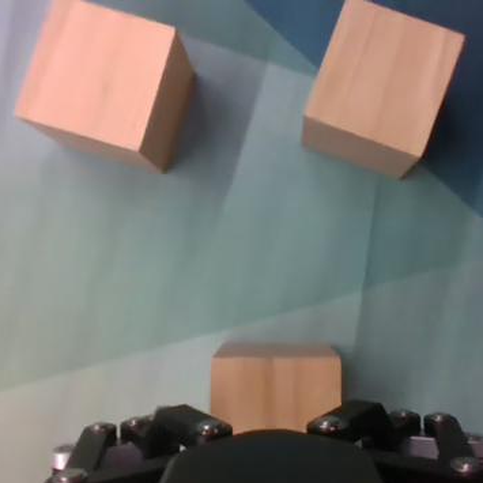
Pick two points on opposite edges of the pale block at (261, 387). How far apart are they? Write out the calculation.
Actual size ≈ 5.6 cm
Opposite edges: (211, 387), (341, 389)
Apparent size = √((341 - 211)² + (389 - 387)²) = 130 px
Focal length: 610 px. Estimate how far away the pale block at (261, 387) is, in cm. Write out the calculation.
Depth = focal length × actual size / apparent size = 610 × 5.6 / 130 = 26.3 cm
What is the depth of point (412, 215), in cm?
33.3
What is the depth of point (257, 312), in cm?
32.8
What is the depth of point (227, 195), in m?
0.33
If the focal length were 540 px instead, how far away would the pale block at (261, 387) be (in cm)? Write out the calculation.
Depth = focal length × actual size / apparent size = 540 × 5.6 / 130 = 23.3 cm
